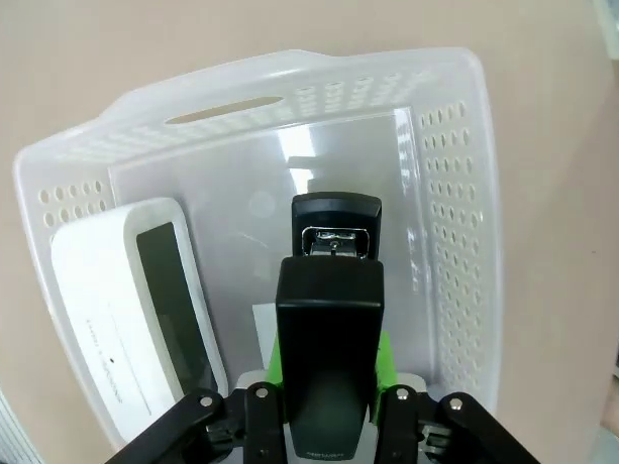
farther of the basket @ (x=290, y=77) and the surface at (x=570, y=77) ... surface at (x=570, y=77)
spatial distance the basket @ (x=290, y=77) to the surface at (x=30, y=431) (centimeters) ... 41.1
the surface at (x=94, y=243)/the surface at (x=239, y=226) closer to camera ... surface at (x=94, y=243)
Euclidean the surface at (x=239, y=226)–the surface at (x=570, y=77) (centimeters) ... 24.5
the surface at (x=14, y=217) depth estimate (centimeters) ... 21.6
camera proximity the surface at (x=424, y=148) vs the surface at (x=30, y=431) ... surface at (x=424, y=148)
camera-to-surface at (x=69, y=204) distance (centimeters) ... 16.5
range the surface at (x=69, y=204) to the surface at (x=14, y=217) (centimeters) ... 11.2
